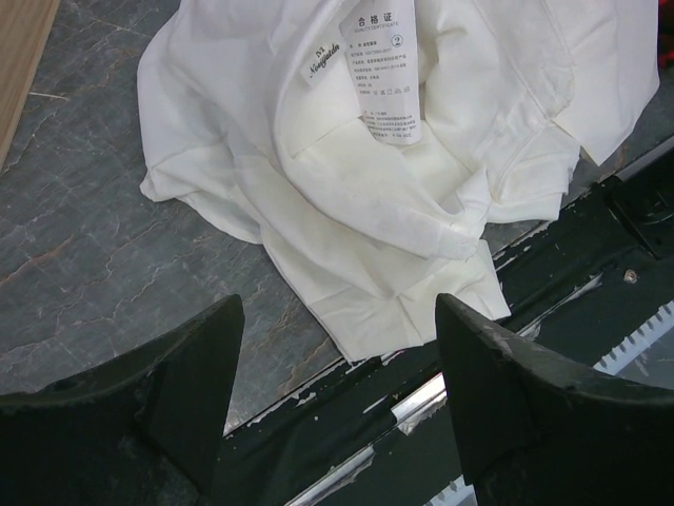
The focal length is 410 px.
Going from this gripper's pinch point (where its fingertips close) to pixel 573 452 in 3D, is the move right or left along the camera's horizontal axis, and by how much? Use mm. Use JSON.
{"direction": "right", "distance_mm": 37}

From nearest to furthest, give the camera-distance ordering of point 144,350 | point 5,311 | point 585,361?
point 144,350
point 5,311
point 585,361

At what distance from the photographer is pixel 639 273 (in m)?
0.339

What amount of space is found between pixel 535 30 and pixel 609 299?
0.719 feet

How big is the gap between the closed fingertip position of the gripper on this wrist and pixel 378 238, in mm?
87

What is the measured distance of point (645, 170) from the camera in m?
0.359

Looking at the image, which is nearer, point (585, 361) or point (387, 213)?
point (387, 213)

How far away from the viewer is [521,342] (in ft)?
0.327

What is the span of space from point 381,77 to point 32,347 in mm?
300

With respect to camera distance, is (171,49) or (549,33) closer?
(549,33)

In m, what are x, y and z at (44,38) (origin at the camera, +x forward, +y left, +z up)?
(0.335, 0.246, 0.176)

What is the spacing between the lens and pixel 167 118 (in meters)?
0.309

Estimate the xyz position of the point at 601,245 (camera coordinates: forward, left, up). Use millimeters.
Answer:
(344, -218, 6)

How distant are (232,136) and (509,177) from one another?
0.655 feet

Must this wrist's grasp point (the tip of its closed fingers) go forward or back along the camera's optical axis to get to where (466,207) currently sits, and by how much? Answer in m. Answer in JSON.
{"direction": "forward", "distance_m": 0.099}

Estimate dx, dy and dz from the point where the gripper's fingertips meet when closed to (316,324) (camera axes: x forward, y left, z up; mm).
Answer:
(158, 18, -34)

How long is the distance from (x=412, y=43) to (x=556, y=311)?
230 mm

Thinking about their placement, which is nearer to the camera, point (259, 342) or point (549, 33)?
point (549, 33)

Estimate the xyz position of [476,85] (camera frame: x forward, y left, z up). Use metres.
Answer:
(0.267, -0.087, 0.109)

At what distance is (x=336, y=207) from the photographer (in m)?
0.230

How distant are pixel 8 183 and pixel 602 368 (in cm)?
47.8

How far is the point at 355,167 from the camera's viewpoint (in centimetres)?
26.2

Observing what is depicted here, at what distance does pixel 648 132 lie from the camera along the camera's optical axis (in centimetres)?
37.9

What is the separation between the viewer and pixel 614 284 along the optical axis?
1.101 ft

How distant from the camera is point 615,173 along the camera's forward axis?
368mm

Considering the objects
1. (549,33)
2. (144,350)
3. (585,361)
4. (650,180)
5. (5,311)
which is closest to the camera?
(144,350)

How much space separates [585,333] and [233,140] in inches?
12.25
